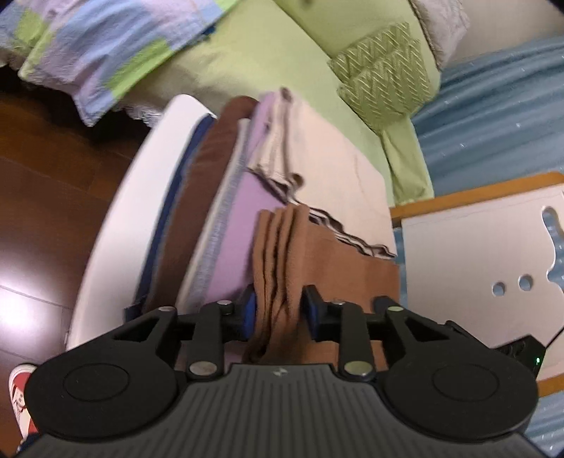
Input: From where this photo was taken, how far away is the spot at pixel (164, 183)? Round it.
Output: 26 cm
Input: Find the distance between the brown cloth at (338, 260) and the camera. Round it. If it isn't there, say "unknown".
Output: 19 cm
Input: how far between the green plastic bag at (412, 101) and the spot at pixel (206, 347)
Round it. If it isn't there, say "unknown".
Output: unknown
